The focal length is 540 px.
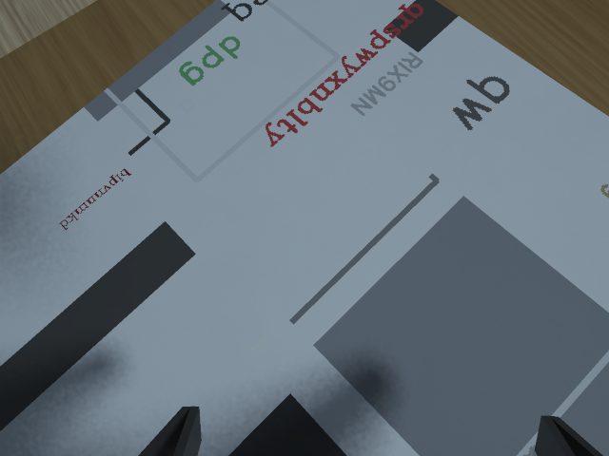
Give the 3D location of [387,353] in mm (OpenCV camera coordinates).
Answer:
(24, 36, 156)

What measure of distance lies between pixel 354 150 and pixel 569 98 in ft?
0.24

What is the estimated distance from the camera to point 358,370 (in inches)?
6.11

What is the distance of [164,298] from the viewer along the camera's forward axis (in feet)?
0.55

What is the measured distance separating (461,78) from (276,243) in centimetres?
8.5

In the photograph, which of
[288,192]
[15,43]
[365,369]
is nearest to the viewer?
[365,369]

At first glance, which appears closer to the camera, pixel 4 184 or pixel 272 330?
pixel 272 330

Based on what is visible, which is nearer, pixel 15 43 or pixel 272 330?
pixel 272 330

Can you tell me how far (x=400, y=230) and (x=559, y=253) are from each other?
47 mm

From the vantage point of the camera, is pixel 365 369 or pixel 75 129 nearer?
pixel 365 369

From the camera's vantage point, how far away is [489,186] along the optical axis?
0.559 ft

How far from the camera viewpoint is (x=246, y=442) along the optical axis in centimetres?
15.2

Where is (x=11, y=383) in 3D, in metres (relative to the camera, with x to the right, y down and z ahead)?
(-0.089, 0.047, 0.165)

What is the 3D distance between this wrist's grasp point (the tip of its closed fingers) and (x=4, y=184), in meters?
0.15

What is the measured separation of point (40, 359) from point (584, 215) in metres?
0.17

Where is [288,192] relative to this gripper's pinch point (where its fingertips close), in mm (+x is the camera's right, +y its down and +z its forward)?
(-18, -53, 66)

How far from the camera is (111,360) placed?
164mm

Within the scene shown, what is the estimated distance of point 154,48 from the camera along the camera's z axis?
8.05 inches

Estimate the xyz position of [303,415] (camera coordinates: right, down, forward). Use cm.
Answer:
(0.0, 5.3, 15.2)

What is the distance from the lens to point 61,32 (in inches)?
8.36

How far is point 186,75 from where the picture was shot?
198 mm

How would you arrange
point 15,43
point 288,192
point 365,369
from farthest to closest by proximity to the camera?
point 15,43 > point 288,192 > point 365,369

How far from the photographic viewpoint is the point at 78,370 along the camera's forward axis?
0.538ft

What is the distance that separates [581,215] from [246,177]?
10.5 centimetres
